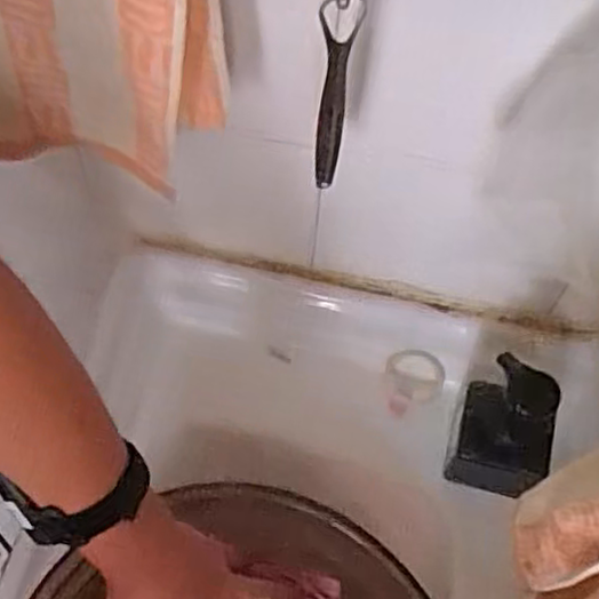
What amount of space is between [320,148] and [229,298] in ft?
0.882

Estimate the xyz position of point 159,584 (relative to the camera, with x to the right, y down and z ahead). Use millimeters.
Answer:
(-95, 193, 525)

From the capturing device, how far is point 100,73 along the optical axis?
44.0 cm

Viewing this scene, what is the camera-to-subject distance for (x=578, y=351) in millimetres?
677

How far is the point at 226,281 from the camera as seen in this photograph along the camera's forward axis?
70.6 cm

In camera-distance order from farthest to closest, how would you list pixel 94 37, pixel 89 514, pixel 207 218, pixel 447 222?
1. pixel 207 218
2. pixel 447 222
3. pixel 89 514
4. pixel 94 37

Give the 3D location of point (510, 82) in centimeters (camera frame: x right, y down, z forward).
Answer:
(12.4, -12.9, 49.0)

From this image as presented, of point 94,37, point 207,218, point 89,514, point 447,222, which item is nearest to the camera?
point 94,37

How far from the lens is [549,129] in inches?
20.06

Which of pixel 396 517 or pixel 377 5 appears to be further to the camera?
pixel 396 517

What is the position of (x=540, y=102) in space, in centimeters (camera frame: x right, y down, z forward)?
(14.2, -11.7, 49.4)

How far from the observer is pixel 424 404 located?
69.0 centimetres

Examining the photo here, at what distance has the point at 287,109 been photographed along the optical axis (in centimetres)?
55.4

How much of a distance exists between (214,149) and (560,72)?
0.825 feet

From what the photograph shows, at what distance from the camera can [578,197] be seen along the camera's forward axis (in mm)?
547

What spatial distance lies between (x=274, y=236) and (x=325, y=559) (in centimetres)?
26.2

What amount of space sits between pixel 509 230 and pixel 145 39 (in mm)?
311

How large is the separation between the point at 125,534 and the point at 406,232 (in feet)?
1.006

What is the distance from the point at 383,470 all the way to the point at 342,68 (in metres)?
0.385

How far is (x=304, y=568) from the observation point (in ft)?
2.033

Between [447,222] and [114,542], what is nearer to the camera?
[114,542]

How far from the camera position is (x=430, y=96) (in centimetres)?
51.9

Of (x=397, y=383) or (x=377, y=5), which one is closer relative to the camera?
(x=377, y=5)
